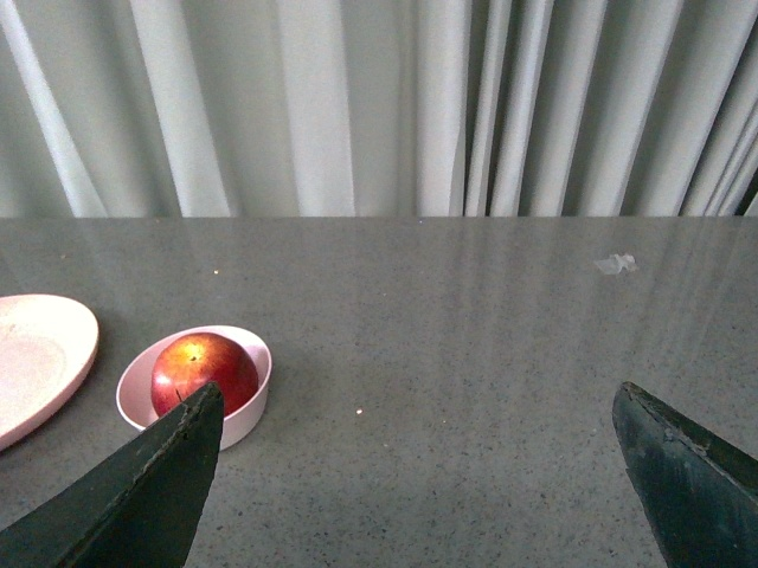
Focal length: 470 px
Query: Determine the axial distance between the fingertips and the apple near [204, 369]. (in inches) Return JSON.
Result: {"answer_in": 7.5}
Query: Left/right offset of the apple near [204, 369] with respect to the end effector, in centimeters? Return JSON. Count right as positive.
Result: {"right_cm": -13.5}
